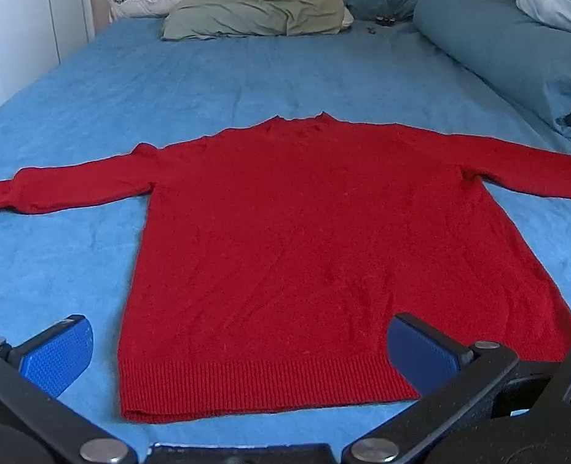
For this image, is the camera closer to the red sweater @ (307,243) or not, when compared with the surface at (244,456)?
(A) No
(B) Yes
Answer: A
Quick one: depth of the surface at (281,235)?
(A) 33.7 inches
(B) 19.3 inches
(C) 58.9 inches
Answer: B
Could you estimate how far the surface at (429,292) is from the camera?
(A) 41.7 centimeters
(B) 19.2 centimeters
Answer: A
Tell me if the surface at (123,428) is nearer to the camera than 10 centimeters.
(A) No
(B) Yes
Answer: A
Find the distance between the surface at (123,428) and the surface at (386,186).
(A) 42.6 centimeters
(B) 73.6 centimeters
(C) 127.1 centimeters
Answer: A
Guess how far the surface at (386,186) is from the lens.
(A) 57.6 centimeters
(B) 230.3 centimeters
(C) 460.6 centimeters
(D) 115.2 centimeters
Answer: A
